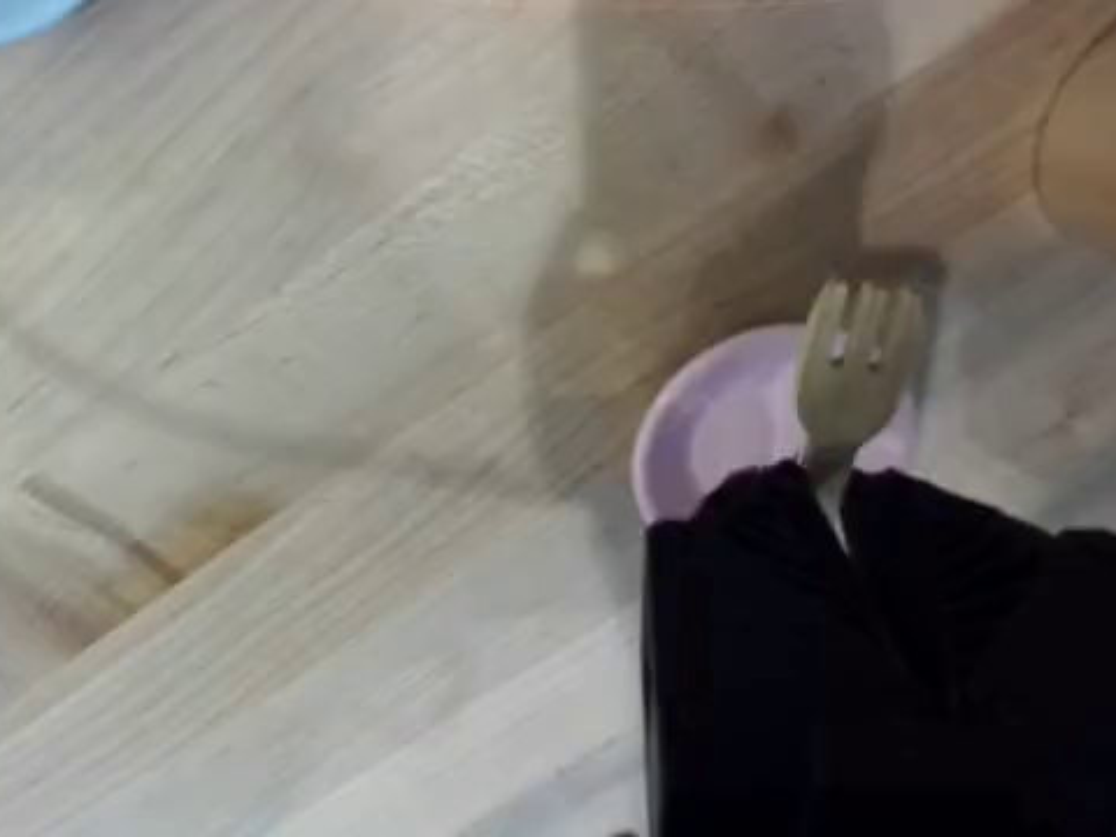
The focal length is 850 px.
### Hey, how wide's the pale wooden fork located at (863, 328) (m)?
0.023m, roughly.

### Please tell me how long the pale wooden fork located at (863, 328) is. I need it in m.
0.043m or so.

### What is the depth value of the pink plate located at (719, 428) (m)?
Approximately 0.233m.

